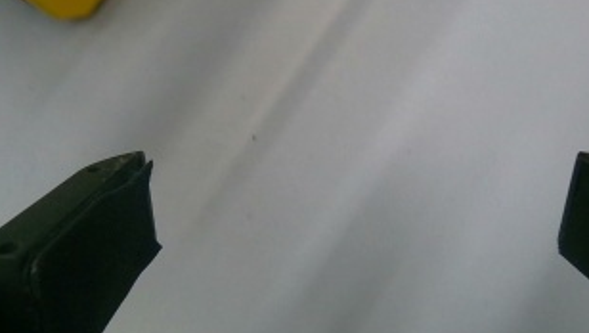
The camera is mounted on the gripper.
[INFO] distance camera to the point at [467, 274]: 15.3 cm.
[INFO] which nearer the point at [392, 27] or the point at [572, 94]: The point at [572, 94].
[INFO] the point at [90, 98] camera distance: 21.0 cm.
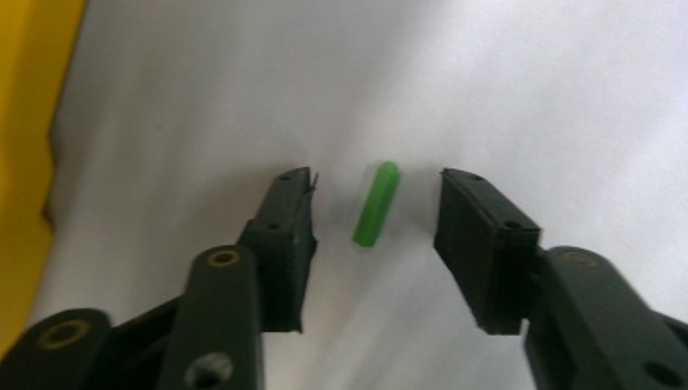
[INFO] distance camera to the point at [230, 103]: 10.8 cm.
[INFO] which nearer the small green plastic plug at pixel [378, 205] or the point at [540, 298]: The point at [540, 298].
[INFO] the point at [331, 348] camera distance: 12.6 cm.
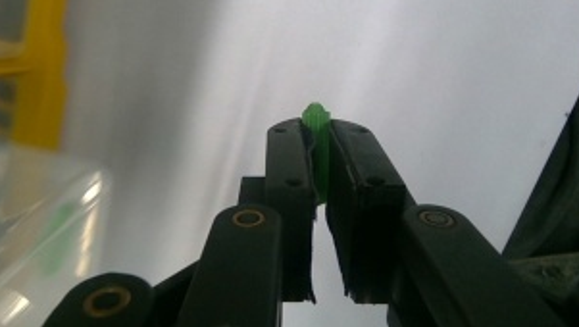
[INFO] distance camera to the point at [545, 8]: 22.4 cm.
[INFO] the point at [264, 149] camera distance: 25.0 cm.
